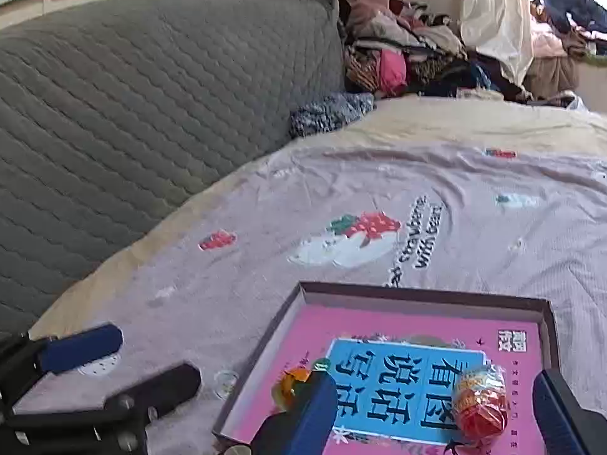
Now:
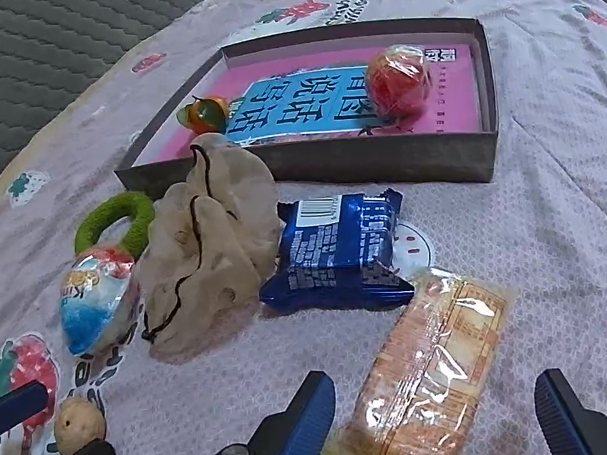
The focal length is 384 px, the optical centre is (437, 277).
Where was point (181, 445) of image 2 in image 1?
out of view
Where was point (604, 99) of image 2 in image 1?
out of view
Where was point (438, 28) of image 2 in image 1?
[511, 305]
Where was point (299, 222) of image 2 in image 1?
out of view
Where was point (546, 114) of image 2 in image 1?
hidden
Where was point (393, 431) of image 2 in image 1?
out of view
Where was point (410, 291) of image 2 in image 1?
out of view
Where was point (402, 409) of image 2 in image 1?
out of view
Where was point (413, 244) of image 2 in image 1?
out of view
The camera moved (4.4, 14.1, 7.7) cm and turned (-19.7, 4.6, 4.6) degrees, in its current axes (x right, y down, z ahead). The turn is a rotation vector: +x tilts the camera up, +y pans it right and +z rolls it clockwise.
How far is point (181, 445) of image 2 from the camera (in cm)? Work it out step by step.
Same point in image 1: out of view, so can't triangulate
Depth by eye ≈ 12.6 cm
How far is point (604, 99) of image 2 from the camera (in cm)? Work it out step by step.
Same point in image 1: out of view, so can't triangulate
Depth by eye ≈ 28.6 cm
